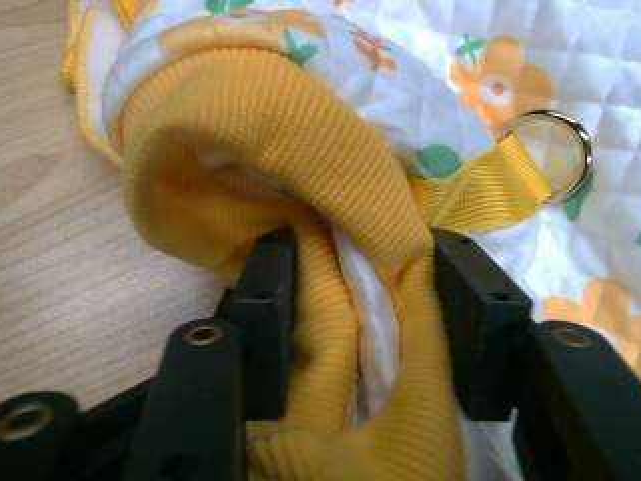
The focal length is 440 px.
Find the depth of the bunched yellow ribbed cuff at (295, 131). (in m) 0.071 m
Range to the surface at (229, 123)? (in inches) 2.7 in
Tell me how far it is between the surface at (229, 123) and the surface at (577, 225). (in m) 0.093 m
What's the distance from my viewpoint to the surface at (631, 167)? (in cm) 10.5 cm
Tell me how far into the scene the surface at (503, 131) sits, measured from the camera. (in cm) 11.7 cm
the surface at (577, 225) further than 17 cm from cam no
